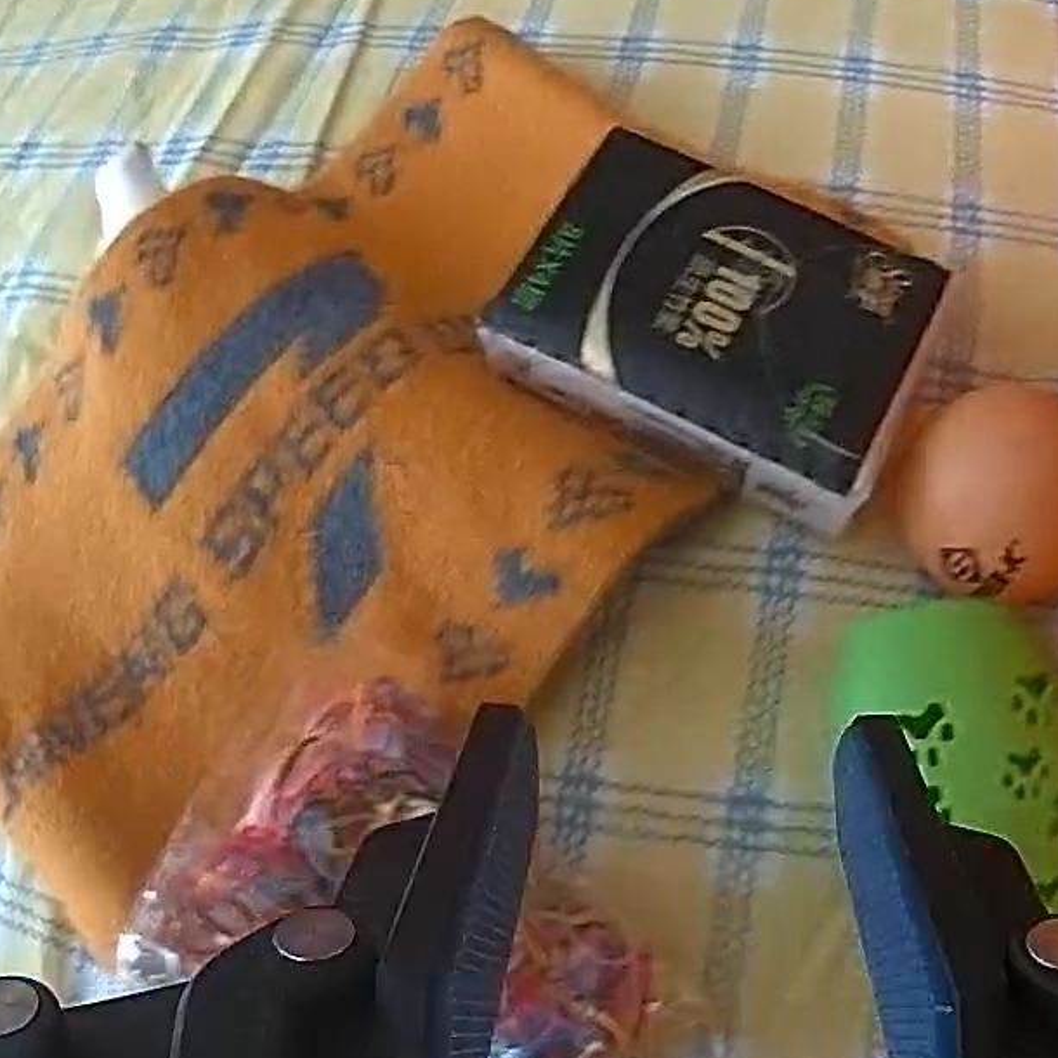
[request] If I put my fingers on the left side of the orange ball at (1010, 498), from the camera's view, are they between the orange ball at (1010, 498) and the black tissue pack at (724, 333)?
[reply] yes
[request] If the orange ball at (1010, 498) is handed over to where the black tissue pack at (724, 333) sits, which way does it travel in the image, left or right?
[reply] left
